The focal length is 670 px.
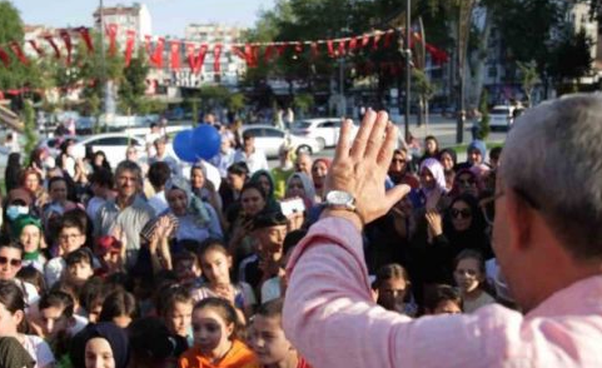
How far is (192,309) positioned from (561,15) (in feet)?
160

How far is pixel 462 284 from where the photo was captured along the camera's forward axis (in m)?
4.47

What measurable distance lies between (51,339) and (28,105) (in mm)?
23520

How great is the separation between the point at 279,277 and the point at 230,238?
174 cm

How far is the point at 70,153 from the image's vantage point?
12.0 metres

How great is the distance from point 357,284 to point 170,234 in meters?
4.96

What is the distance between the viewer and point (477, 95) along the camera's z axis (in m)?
50.7

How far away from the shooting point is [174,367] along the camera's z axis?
3.73 m

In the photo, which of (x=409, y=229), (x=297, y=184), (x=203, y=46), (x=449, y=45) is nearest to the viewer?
(x=409, y=229)

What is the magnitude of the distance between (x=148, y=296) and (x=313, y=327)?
446 centimetres

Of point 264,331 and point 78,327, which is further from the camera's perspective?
point 78,327

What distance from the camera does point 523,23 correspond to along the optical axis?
152 feet

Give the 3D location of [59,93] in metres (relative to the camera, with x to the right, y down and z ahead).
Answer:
(-19.58, -7.35, 53.14)

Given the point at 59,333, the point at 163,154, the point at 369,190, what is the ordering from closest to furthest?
the point at 369,190
the point at 59,333
the point at 163,154

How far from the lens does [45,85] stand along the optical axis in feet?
166

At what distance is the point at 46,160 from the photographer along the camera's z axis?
39.8ft

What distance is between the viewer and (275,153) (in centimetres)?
2588

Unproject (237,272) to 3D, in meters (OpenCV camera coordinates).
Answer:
(-0.57, 0.78, 5.90)

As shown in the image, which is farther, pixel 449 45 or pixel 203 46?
pixel 449 45

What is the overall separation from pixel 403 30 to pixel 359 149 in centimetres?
1624

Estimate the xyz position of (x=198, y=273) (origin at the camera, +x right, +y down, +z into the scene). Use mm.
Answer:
(-819, 713, 5293)

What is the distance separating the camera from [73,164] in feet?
38.1
